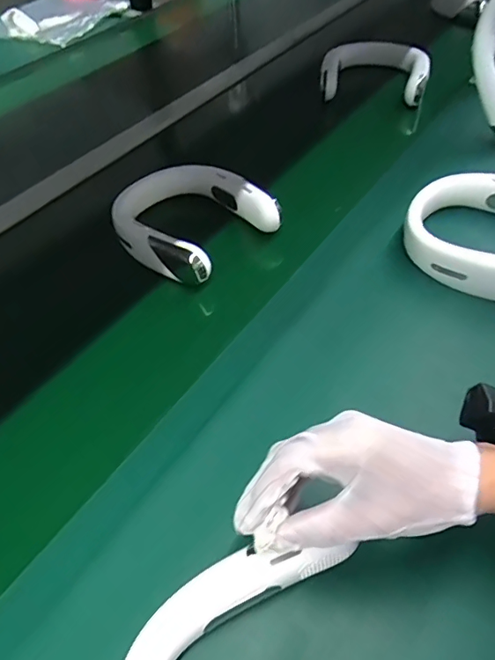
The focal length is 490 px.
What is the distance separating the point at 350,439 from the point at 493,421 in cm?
12.5

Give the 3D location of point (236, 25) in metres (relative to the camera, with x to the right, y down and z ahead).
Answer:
(-0.038, -1.063, 1.701)

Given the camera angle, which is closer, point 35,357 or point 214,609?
point 214,609

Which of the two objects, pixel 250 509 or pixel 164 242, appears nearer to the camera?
pixel 250 509

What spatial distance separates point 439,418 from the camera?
68.5cm

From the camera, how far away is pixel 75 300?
1189 mm

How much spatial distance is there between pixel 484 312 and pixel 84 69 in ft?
3.578

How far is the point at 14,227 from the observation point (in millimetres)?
1094

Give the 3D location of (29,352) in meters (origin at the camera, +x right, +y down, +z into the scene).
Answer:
(-0.532, 0.055, 1.193)

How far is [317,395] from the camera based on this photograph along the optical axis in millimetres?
728

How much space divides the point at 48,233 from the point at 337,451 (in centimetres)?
101.0

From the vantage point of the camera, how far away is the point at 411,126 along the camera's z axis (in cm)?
92.6

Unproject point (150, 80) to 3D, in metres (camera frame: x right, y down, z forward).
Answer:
(-0.265, -0.679, 1.328)

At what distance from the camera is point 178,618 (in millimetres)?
327

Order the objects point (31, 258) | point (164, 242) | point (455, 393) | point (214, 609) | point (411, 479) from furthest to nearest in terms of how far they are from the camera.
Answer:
point (31, 258), point (455, 393), point (164, 242), point (214, 609), point (411, 479)

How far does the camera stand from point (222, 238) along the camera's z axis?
68.3 centimetres

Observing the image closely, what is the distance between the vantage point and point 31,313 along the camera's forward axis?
117.0 cm

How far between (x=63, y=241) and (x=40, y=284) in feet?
0.393

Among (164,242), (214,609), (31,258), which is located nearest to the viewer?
(214,609)

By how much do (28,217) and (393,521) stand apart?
3.452ft

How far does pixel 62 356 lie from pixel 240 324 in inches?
27.00

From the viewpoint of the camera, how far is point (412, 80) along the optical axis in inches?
35.03

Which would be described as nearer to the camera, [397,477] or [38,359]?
[397,477]
